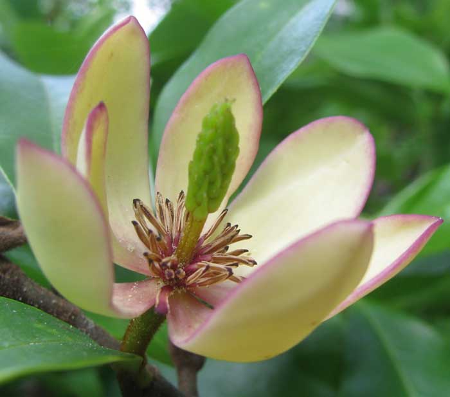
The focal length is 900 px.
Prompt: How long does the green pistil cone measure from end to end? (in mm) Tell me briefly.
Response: Approximately 10 mm.

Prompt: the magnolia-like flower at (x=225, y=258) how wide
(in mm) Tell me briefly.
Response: Close to 33 mm.

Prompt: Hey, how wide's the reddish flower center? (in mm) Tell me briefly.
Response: Around 11 mm, I'd say.

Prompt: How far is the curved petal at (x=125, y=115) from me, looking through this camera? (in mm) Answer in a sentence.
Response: I'd say 80 mm.

